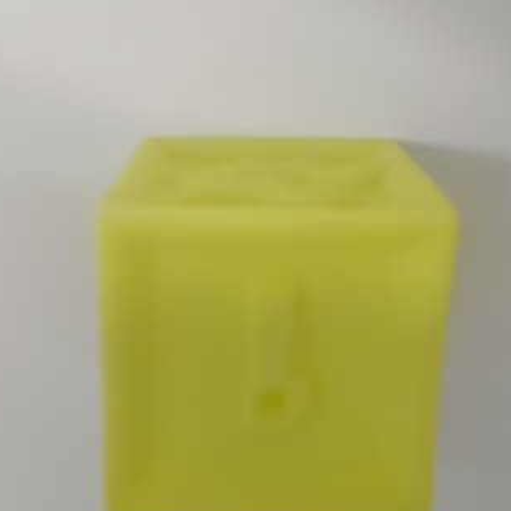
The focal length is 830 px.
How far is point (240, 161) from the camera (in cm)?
15.7
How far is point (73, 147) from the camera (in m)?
0.173
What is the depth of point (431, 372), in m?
0.135
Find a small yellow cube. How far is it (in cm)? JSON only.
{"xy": [276, 268], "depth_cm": 12.9}
